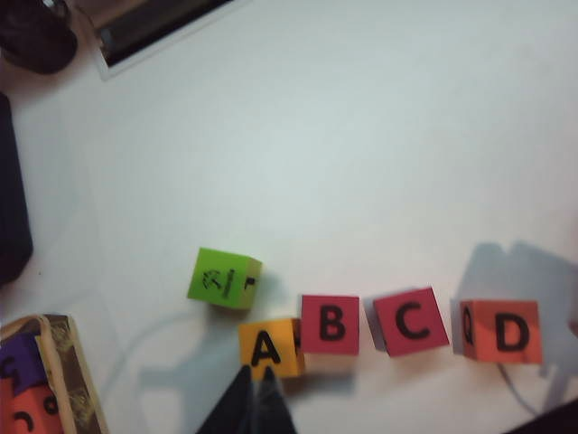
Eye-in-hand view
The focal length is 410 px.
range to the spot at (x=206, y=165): 47.4 cm
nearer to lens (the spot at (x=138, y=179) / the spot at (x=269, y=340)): the spot at (x=269, y=340)
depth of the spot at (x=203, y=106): 49.3 cm
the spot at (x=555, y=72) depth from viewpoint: 42.9 cm
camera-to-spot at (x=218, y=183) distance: 46.7 cm
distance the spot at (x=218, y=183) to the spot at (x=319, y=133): 12.8 cm
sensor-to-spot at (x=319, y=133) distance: 45.9 cm
